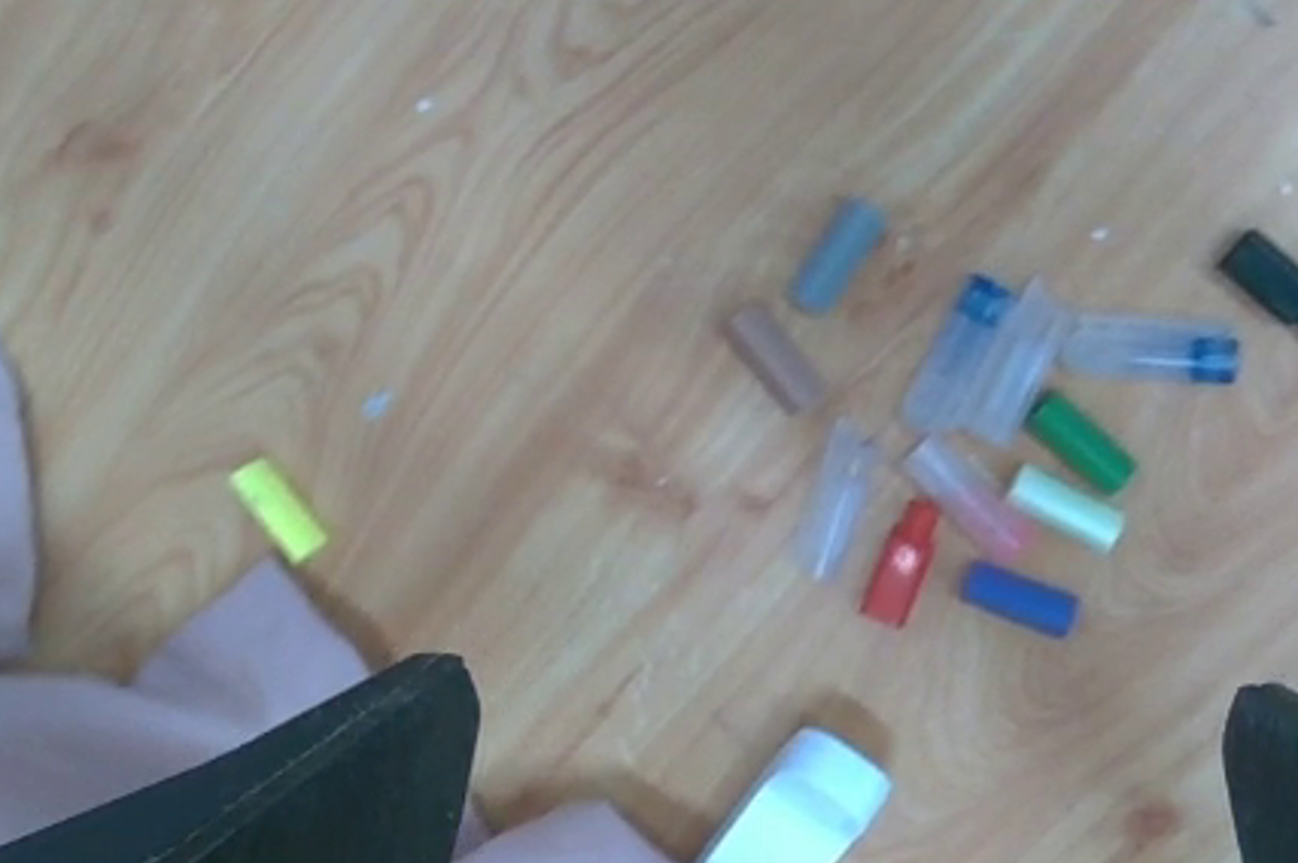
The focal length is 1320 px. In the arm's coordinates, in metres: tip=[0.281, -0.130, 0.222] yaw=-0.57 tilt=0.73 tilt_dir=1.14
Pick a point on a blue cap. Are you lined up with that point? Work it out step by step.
Blue cap: pixel (998, 591)
Going straight down, the gripper lands at: (947, 486)
Offset right in the picture ≈ 0.015 m
Offset up in the picture ≈ -0.029 m
Picture right, in the arm's axes = (cos(yaw), sin(yaw)) = (cos(-0.57), sin(-0.57)) = (0.842, -0.540)
Picture up, in the arm's axes = (-sin(yaw), cos(yaw)) = (0.540, 0.842)
Move = offset right × picture right + offset up × picture up = 0.015 × (0.842, -0.540) + (-0.029) × (0.540, 0.842) = (-0.003, -0.033) m
Goal = tip + move = (0.281, -0.130) + (-0.003, -0.033) = (0.278, -0.163) m
Distance to move = √((-0.003)² + (-0.033)²) = 0.033 m
Lined up (within 0.02 m)? 0.033 ≥ 0.02, so no
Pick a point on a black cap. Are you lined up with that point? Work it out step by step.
Black cap: pixel (1256, 262)
Going straight down, the gripper lands at: (947, 486)
Offset right in the picture ≈ 0.076 m
Offset up in the picture ≈ 0.059 m
Picture right, in the arm's axes = (cos(yaw), sin(yaw)) = (cos(-0.57), sin(-0.57)) = (0.842, -0.540)
Picture up, in the arm's axes = (-sin(yaw), cos(yaw)) = (0.540, 0.842)
Move = offset right × picture right + offset up × picture up = 0.076 × (0.842, -0.540) + 0.059 × (0.540, 0.842) = (0.096, 0.009) m
Goal = tip + move = (0.281, -0.130) + (0.096, 0.009) = (0.377, -0.121) m
Distance to move = √(0.096² + 0.009²) = 0.096 m
Lined up (within 0.02 m)? 0.096 ≥ 0.02, so no
